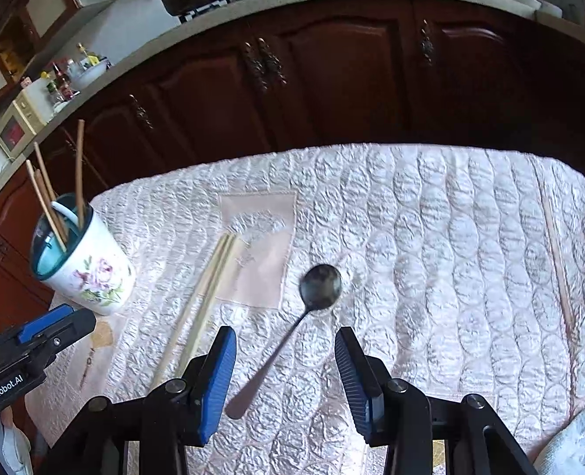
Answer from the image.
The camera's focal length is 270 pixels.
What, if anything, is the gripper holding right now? The gripper isn't holding anything.
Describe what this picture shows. Black gripper fingers reach over a pale quilted cloth where a dark spoon and two thin light sticks lie, with a floral container of utensils to the left and dark wooden cabinets behind.
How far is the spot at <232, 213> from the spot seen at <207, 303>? 115 mm.
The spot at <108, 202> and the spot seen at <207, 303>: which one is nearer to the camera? The spot seen at <207, 303>.
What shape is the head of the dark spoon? Rounded oval
